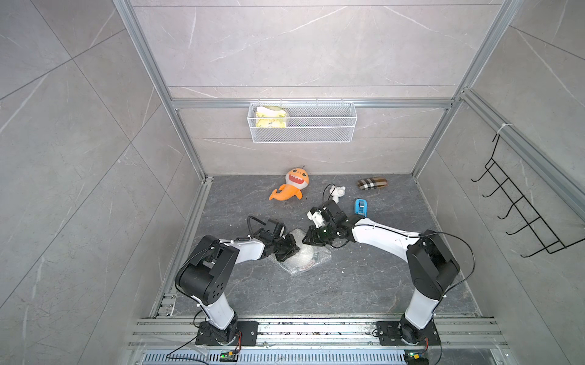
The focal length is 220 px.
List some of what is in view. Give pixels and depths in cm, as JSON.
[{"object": "orange shark plush toy", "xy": [296, 179], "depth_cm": 109.5}, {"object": "plaid brown pouch", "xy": [369, 183], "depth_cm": 114.4}, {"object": "aluminium mounting rail", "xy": [164, 334], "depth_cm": 76.5}]
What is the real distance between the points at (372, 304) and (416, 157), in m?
0.789
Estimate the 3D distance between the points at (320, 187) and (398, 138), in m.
0.447
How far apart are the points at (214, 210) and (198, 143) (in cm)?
35.0
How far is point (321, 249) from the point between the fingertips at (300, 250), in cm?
8.6
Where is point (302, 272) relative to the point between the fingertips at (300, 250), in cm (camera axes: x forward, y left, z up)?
-6.0, -0.6, -6.9
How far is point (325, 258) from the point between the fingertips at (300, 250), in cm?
10.8
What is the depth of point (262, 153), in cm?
116.4
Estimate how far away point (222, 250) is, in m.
0.530
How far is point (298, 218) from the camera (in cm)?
105.0
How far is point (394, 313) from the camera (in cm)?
79.7
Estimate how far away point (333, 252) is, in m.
0.943
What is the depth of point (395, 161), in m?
1.204
